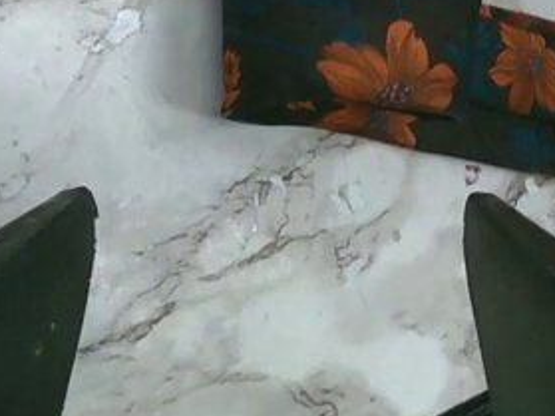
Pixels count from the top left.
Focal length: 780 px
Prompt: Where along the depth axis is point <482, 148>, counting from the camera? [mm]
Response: 294 millimetres

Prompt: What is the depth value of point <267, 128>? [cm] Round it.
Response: 25 centimetres

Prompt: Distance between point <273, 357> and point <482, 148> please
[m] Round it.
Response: 0.11 metres

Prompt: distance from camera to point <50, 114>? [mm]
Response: 209 millimetres

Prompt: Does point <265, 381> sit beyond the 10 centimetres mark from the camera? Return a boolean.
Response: true

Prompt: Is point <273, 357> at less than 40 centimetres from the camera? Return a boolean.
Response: true

